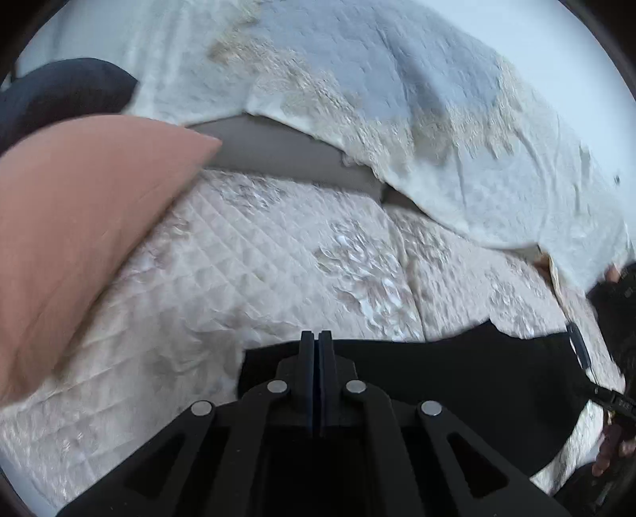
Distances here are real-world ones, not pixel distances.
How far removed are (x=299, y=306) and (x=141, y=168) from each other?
222 mm

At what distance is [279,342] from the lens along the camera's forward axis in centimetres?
20.3

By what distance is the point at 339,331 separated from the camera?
0.764 ft

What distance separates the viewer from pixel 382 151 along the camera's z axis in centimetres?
41.4

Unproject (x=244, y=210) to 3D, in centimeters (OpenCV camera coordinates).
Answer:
(-10.2, -9.4, 34.4)

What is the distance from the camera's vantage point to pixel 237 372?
0.565 feet

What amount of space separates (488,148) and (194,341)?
632 millimetres

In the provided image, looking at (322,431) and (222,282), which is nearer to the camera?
(322,431)

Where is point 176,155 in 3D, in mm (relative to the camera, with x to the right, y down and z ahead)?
(-167, -144, 238)

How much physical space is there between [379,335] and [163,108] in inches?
22.12

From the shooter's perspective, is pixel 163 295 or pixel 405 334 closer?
pixel 163 295

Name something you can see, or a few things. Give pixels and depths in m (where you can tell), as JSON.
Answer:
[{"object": "salmon pillow", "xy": [80, 223]}, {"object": "black pants", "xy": [457, 378], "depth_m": 0.203}]

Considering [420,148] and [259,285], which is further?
[420,148]

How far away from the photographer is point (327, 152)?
411 millimetres

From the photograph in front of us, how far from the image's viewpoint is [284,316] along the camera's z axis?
0.226m

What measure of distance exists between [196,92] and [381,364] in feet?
1.801

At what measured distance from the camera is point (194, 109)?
0.360 m

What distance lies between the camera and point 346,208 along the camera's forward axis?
1.405ft
